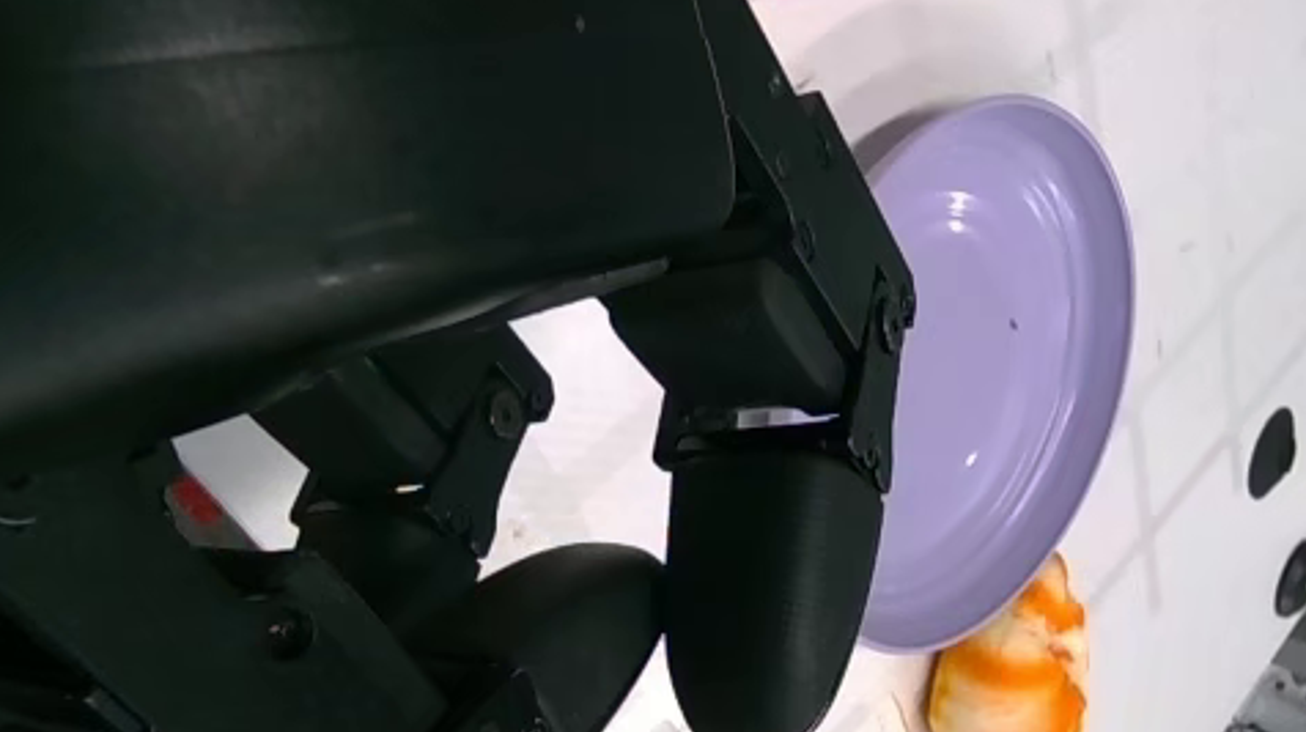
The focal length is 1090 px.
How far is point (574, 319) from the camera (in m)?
0.289
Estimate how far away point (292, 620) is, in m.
0.086
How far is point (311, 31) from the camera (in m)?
0.063
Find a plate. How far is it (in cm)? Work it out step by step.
Location: (1030, 313)
Edges: (995, 97), (998, 610)
Apparent span = √((998 - 995)² + (610 - 97)²) = 513 px
True span ≈ 20.0 cm
Depth = focal length × true span / apparent span = 1090 × 20.0 / 513 = 42.5 cm
